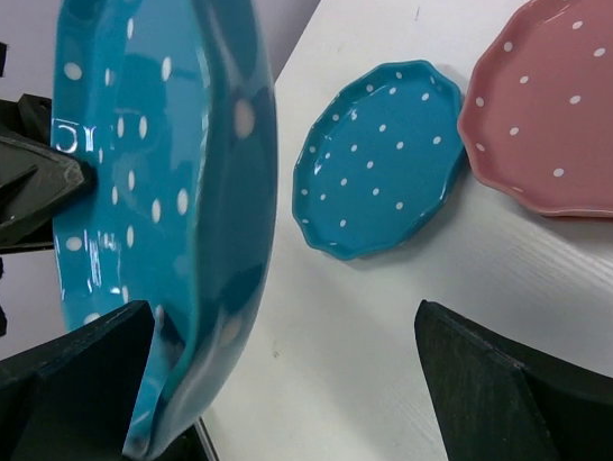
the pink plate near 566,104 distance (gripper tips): 0.256 m.
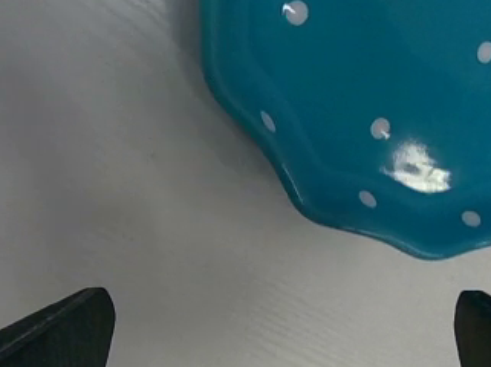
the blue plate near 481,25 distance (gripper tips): 0.114 m.
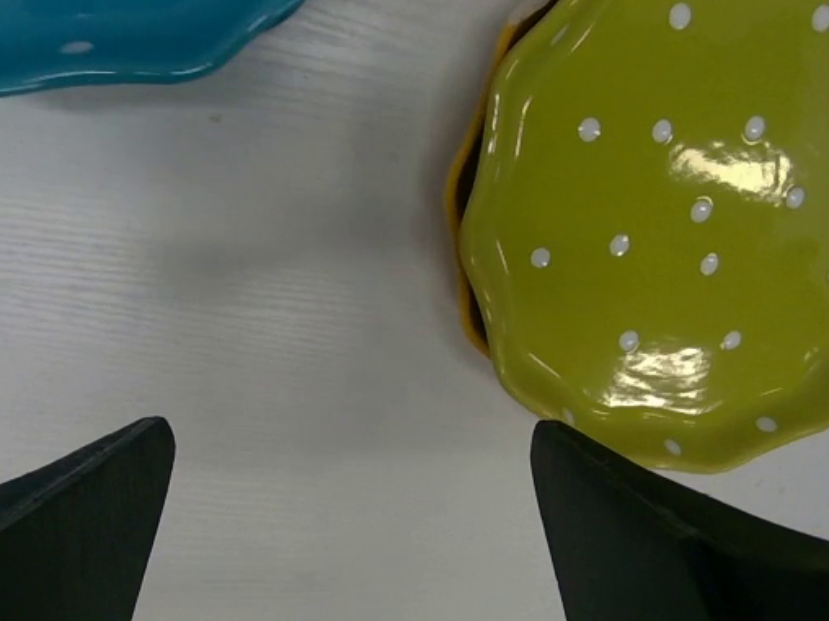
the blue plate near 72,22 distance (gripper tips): 0.120 m.
